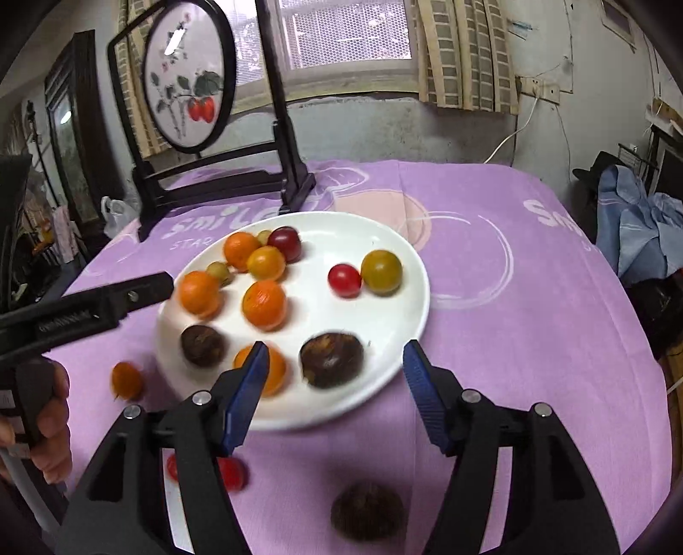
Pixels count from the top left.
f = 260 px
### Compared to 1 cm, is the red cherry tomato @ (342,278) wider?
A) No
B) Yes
B)

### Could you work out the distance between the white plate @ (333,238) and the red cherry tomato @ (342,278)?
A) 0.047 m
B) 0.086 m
B)

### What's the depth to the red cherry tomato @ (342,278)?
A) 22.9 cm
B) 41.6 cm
A)

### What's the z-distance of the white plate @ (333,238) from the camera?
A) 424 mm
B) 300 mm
B)

